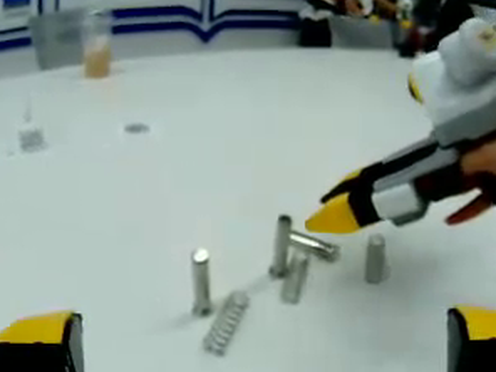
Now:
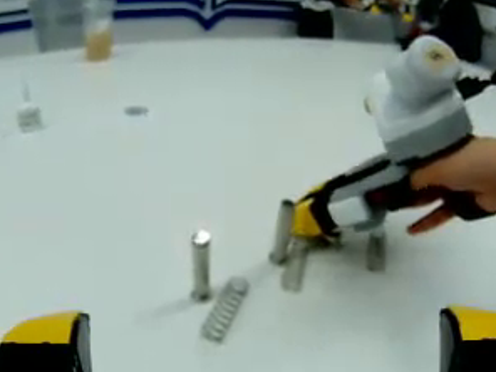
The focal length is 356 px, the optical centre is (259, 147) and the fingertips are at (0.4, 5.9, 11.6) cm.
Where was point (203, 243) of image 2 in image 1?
[203, 261]
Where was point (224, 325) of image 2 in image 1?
[225, 338]
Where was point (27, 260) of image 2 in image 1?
[30, 276]
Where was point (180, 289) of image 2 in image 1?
[181, 304]
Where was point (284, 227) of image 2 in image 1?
[281, 241]
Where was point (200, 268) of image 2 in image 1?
[200, 284]
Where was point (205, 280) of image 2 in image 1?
[206, 295]
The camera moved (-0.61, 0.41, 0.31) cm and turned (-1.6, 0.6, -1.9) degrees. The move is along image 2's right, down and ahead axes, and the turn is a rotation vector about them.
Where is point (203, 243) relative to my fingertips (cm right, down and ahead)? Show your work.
In image 1: (203, 261)
Lens distortion: small
With the camera's turn undone = (203, 261) rotated by (1.6, -0.6, 1.9) degrees = (196, 248)
Disparity in x = 196 − 203 = -7 px, too small to triangulate
Depth by eye ≈ 21.5 cm
Right of the camera ≈ -3.5 cm
Down from the camera ≈ 6.0 cm
From the fingertips = (right, down, depth) − fingertips = (-3.5, 6.0, 21.5) − (0.4, 5.9, 11.6) = (-3.9, 0.1, 9.9) cm
Between the fingers? no
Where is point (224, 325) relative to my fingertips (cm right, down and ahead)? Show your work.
In image 1: (225, 338)
Lens distortion: too large to triangulate
Depth by eye ≈ 22.1 cm
Right of the camera ≈ -2.4 cm
Down from the camera ≈ 12.2 cm
From the fingertips = (right, down, depth) − fingertips = (-2.4, 12.2, 22.1) − (0.4, 5.9, 11.6) = (-2.8, 6.3, 10.5) cm
Between the fingers? no
